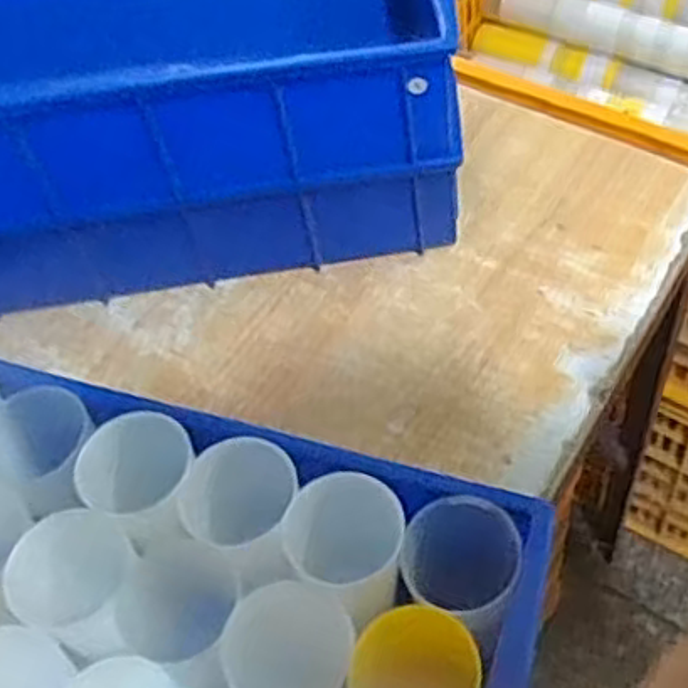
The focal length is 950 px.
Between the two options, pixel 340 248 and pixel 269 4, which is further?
pixel 269 4

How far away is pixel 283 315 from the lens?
74.3 centimetres

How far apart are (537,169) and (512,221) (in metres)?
0.060

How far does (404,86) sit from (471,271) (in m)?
0.178

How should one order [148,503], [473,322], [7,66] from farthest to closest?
[7,66] → [473,322] → [148,503]

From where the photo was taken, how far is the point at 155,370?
28.72 inches

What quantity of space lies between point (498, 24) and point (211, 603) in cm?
91.7

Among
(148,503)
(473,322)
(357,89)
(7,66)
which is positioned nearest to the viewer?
(148,503)

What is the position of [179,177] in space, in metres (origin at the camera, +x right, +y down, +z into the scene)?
(-0.113, -0.117, 0.670)

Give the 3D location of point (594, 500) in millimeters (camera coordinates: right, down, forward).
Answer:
(366, 228, 1367)

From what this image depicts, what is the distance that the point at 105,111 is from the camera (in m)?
0.621

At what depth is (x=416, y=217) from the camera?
71.7 cm

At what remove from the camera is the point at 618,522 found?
1376 millimetres

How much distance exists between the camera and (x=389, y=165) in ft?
2.187

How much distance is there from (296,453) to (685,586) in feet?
3.237

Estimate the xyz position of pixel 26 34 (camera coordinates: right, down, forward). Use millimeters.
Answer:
(-266, -262, 816)

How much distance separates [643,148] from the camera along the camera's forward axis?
0.798 metres

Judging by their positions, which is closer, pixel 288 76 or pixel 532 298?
pixel 288 76

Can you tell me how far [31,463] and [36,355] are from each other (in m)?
0.195

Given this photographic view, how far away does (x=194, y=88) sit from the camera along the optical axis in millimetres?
609

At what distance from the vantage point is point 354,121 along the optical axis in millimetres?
636

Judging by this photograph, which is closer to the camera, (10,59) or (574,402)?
(574,402)

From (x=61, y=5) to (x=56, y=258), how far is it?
9.52 inches
